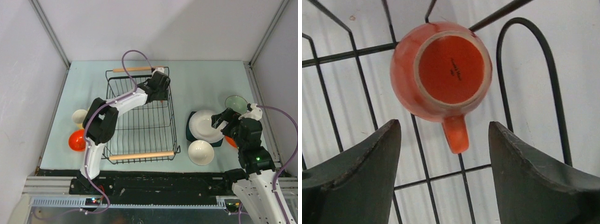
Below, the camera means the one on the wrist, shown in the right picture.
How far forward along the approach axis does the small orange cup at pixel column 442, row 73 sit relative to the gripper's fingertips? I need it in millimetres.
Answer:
8
